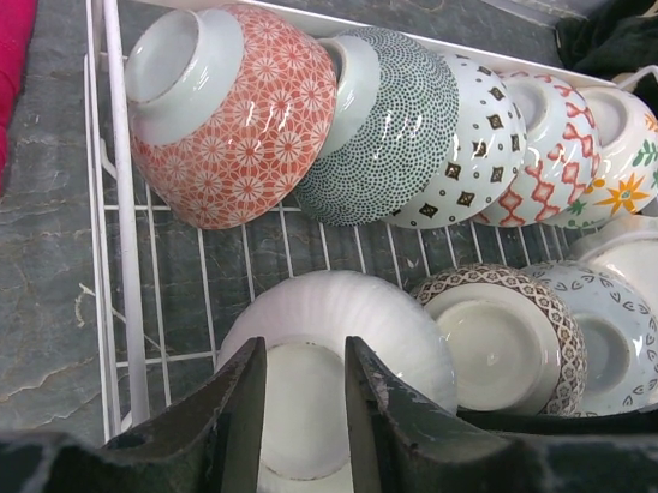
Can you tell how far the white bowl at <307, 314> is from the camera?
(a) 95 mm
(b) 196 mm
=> b
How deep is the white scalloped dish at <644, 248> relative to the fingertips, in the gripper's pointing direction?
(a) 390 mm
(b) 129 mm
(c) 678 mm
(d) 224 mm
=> b
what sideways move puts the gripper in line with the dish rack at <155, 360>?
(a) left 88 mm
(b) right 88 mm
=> a
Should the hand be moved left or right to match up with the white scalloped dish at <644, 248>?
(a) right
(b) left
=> a
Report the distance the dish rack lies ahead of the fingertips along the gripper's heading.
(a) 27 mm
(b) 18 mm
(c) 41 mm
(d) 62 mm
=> d
